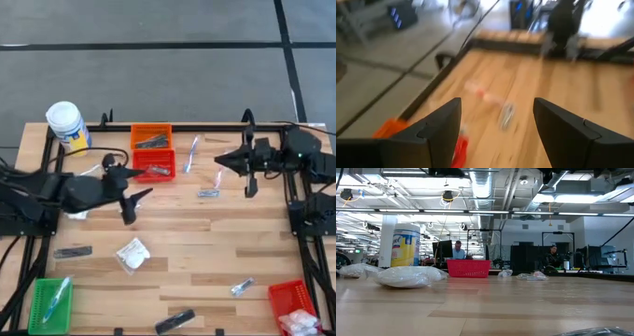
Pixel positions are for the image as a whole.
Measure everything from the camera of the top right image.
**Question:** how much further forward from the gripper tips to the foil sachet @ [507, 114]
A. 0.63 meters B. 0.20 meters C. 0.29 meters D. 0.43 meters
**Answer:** C. 0.29 meters

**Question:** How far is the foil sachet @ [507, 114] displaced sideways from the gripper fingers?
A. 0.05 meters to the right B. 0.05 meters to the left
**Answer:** A. 0.05 meters to the right

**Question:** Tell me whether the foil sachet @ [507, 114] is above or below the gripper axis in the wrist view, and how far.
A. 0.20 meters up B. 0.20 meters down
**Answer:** B. 0.20 meters down

